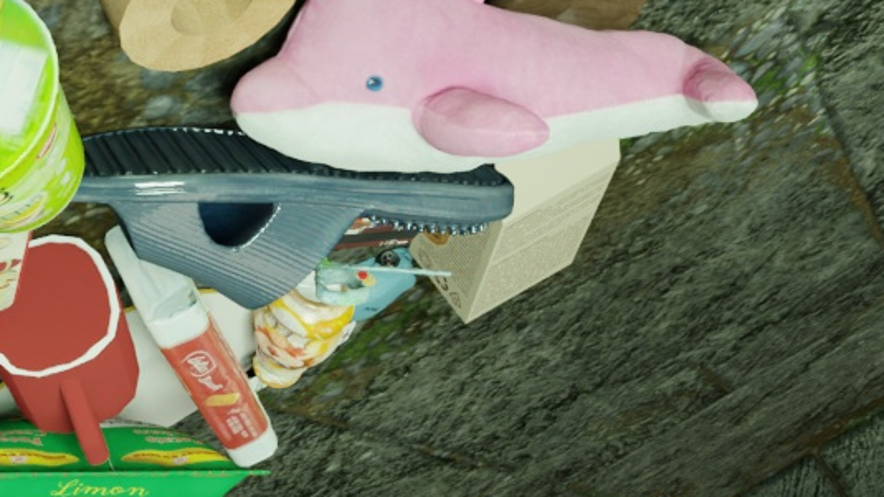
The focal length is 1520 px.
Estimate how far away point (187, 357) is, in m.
0.944
